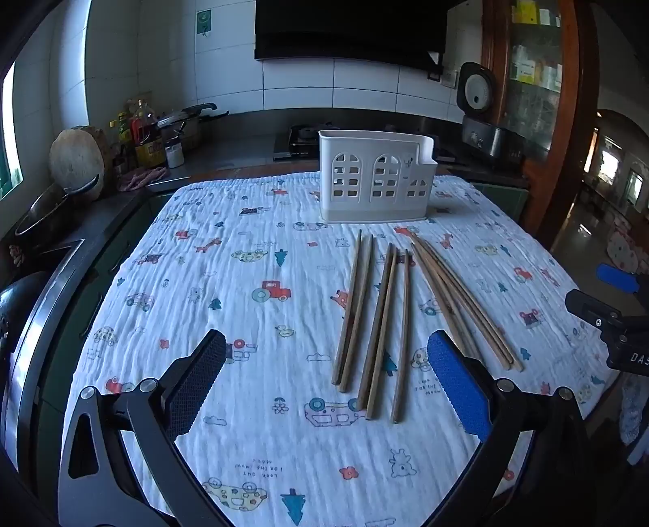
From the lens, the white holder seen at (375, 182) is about 370 millimetres away.
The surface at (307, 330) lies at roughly 249 millimetres from the camera.
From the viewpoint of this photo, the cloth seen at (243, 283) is 296 millimetres away.
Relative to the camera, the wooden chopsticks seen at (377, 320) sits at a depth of 254 millimetres.
